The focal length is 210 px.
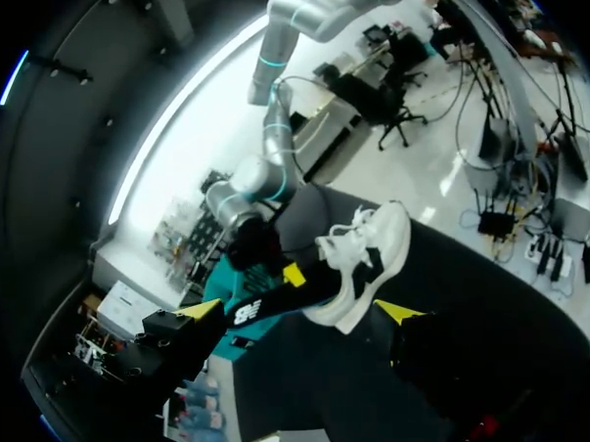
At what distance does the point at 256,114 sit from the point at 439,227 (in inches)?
113.18

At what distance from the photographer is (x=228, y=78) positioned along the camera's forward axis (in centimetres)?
259.0

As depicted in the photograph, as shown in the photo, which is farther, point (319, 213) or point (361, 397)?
point (319, 213)

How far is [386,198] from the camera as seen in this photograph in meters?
1.639

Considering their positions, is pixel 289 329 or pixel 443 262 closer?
pixel 443 262

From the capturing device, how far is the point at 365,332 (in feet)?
1.054

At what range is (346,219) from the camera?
0.586 metres

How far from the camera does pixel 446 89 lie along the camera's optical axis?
1630 millimetres

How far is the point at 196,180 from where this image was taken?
2.964 m

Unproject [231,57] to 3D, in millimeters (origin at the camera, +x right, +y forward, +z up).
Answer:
(-1052, 2473, 2680)

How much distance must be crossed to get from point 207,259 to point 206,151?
1670 mm

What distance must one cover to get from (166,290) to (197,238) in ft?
4.458

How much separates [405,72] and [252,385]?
419.5cm

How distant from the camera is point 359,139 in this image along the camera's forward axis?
2.815m

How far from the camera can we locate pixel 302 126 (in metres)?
2.653

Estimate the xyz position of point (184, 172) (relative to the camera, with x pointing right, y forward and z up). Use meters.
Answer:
(-1.756, 2.889, 0.772)

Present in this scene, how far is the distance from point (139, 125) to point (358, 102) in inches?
117.88

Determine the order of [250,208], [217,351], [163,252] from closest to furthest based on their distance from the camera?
[250,208] → [217,351] → [163,252]

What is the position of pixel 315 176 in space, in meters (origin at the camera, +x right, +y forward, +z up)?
(0.337, 3.344, 0.734)

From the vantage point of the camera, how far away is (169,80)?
2107 mm

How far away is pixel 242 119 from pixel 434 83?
9.588 feet

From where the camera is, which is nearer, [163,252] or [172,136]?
[172,136]

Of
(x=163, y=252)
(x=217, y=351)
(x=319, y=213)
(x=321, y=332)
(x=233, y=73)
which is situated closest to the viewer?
(x=321, y=332)
